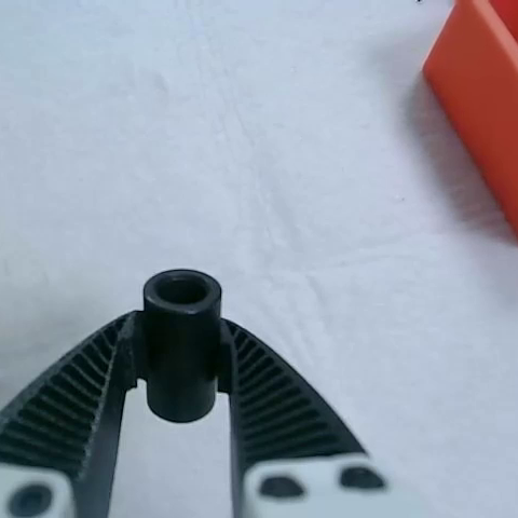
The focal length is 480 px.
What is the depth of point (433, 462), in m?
0.189
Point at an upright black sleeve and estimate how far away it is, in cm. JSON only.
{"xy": [181, 324], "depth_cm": 12.2}
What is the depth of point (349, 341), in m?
0.206
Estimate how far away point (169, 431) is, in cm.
20.3
